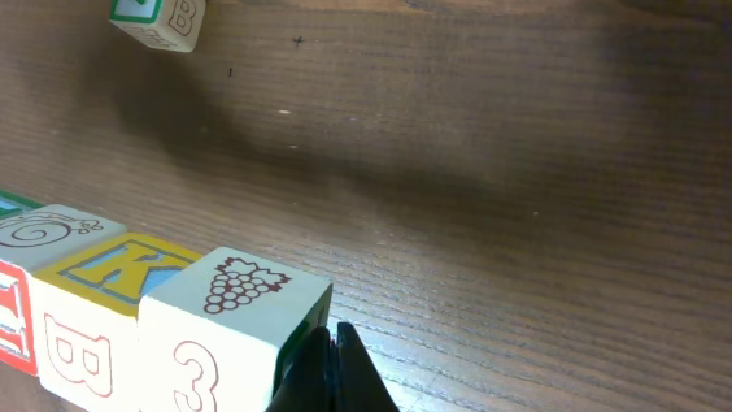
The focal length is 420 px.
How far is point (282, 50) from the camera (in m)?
0.201
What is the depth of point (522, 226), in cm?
16.3
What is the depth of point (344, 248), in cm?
18.3
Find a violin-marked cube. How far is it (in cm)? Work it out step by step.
Position in the image: (92, 286)
Edges: (69, 401), (128, 234)
Size in pixels = √((128 - 69)² + (401 - 234)²) = 177 px
Actual size ≈ 4.3 cm
Depth = focal length × actual size / size in pixels = 420 × 4.3 / 177 = 10.2 cm
